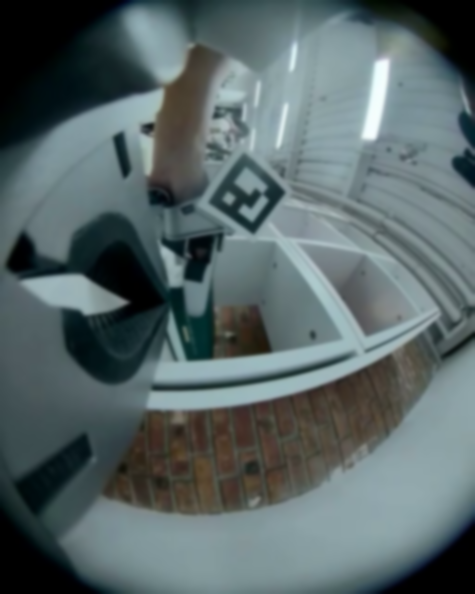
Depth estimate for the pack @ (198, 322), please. 19.9 cm
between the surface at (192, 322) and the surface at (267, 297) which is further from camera the surface at (267, 297)
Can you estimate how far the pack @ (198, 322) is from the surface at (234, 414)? 29.8 cm
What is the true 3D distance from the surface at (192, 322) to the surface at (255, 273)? 23.0 cm
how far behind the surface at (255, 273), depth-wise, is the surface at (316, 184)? 156.0 cm
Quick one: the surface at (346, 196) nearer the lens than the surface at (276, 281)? no
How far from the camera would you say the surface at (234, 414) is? 31.3 cm
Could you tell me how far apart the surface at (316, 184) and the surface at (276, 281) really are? 293.6 cm
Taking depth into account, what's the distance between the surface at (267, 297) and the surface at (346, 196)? 188.4 cm
